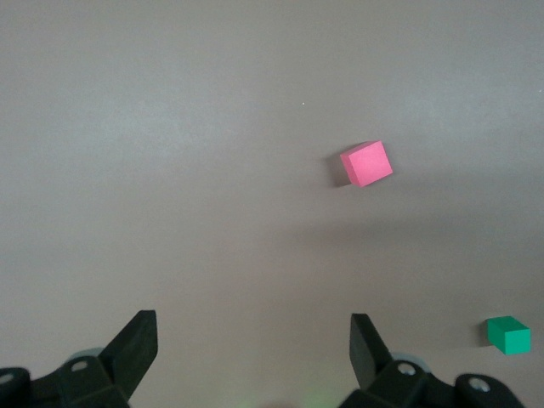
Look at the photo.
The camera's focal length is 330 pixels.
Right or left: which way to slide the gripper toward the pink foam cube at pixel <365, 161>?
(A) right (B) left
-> (A)
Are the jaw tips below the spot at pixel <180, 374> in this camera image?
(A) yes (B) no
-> (B)
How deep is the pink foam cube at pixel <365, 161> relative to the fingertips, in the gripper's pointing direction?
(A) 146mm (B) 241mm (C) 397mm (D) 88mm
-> (C)
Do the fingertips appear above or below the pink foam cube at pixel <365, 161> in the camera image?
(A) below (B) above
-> (A)
